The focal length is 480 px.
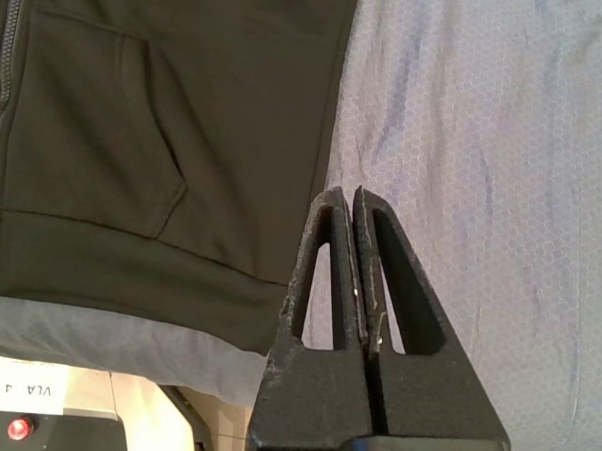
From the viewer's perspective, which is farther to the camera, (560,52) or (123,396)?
(123,396)

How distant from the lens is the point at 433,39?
1.233 ft

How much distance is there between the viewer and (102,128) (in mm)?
340

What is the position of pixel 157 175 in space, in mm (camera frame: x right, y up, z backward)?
(-101, 35, -337)

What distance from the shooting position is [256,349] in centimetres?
32.6

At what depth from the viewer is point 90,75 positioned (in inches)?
13.57

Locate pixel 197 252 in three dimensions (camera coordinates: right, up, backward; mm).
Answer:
(-71, -18, -330)

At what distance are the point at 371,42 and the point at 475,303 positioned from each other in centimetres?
21.1

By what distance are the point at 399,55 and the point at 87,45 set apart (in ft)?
0.76

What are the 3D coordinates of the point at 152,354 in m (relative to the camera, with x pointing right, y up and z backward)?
(-0.109, -0.094, -0.351)

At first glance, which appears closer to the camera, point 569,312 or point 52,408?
point 569,312

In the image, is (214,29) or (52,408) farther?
(52,408)

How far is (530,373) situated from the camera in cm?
33.9

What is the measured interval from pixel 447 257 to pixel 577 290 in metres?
0.10

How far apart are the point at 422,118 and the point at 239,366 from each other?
8.95 inches

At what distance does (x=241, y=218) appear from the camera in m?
0.33

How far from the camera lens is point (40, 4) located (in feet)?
1.14

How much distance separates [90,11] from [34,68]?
0.06 metres

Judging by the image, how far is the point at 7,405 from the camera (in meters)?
0.71

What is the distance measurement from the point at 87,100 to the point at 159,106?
5.1 centimetres

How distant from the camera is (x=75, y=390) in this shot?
0.72m
